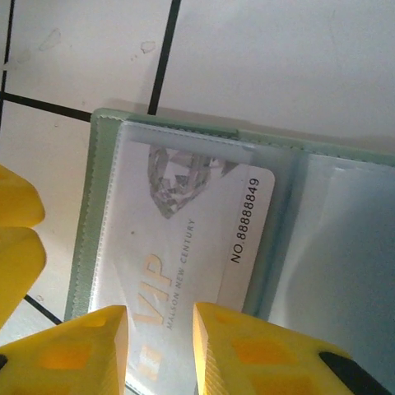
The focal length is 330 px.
1. In the gripper frame, what's the up/down move from the current aim to the card holder at pixel (94, 189)?
The up/down offset of the card holder at pixel (94, 189) from the tool axis, in the gripper frame, is 0.7 in up.
2. fingertips to the card holder at pixel (94, 189), forward component along the gripper's axis only?
The remaining forward travel before the fingers are even with the card holder at pixel (94, 189) is 2.1 in.
3. To center the gripper on the card holder at pixel (94, 189), go left or right?
Relative to my fingers, the card holder at pixel (94, 189) is on my left.
